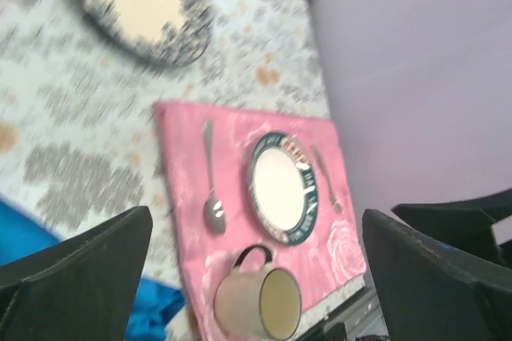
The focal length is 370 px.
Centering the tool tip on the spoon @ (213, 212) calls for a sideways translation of 0.063 m to the left.
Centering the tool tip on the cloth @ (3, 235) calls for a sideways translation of 0.202 m to the left.
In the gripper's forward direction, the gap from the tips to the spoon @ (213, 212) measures 0.200 m.
